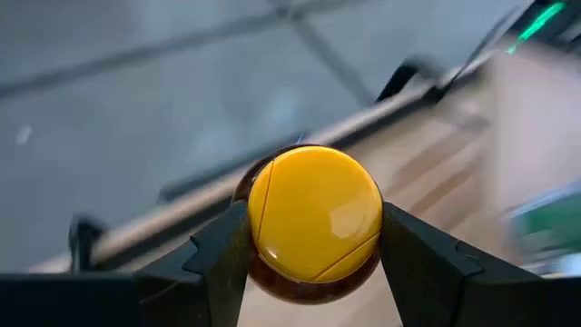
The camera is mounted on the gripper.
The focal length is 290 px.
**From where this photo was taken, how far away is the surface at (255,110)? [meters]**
1.53

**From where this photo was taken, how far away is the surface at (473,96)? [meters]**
0.56

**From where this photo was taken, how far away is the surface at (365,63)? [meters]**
1.84

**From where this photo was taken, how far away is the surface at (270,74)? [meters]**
1.67

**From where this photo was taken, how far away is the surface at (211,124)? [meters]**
1.45

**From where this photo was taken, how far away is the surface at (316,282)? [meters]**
0.09

